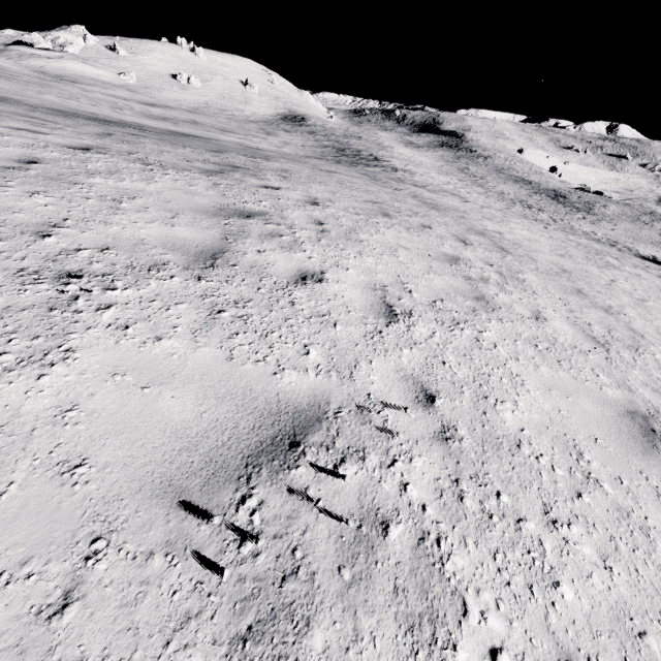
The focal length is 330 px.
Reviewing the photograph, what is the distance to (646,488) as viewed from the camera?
9.43 feet

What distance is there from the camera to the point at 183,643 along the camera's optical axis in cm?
128

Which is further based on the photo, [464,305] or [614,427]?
[464,305]

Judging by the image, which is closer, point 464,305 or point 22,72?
point 464,305

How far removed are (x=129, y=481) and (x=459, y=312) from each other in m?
4.26

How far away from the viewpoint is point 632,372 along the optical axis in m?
4.99

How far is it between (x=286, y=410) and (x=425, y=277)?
3.85 m

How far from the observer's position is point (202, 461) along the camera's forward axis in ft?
6.15

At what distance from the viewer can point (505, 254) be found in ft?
31.0

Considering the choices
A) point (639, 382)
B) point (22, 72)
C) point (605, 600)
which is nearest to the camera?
point (605, 600)

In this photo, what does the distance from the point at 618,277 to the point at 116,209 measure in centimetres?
1651

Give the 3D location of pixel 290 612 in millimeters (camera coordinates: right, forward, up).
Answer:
(-175, 1452, -1241)

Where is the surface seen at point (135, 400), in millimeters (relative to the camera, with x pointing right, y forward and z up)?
(-1207, 2049, -432)

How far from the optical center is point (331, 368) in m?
2.86

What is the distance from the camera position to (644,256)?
31.4 meters

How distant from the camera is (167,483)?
5.65 ft

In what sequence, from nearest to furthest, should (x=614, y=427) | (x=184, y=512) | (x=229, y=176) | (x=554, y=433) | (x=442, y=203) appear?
1. (x=184, y=512)
2. (x=554, y=433)
3. (x=614, y=427)
4. (x=229, y=176)
5. (x=442, y=203)

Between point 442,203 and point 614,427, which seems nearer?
point 614,427

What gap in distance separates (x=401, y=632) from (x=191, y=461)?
52.2 inches

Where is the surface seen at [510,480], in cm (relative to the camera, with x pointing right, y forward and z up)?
(134, 246, -112)

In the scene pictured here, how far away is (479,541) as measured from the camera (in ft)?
6.55

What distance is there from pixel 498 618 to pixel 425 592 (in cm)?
40

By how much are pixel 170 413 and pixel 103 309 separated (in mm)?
1181
